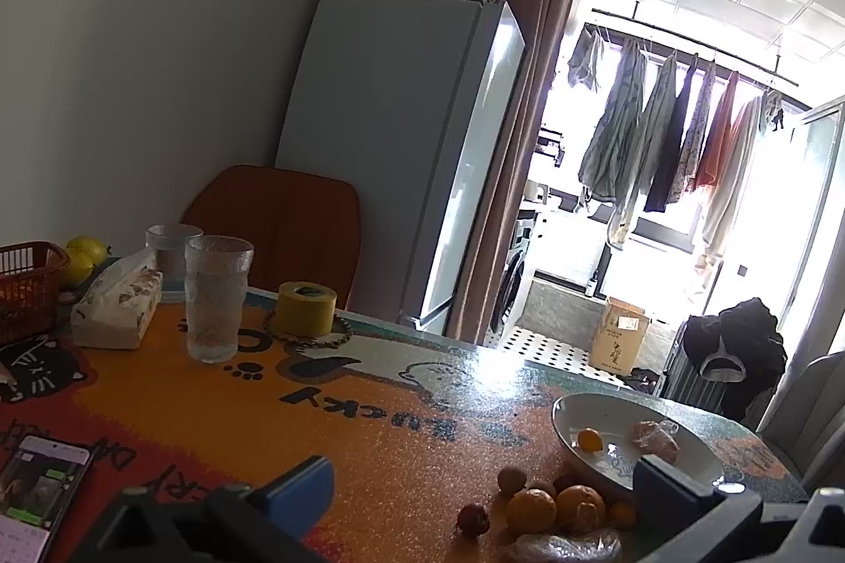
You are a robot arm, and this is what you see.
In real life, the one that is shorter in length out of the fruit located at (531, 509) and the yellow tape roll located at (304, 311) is the fruit.
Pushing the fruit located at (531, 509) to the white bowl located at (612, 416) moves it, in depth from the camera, farther
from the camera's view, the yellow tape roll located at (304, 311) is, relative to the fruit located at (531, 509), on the left.
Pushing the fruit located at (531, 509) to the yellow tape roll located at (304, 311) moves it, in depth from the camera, farther
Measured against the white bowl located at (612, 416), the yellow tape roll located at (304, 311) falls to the left in the image.
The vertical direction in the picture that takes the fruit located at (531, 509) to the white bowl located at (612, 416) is up.
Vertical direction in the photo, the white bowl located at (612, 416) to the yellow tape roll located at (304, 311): up.
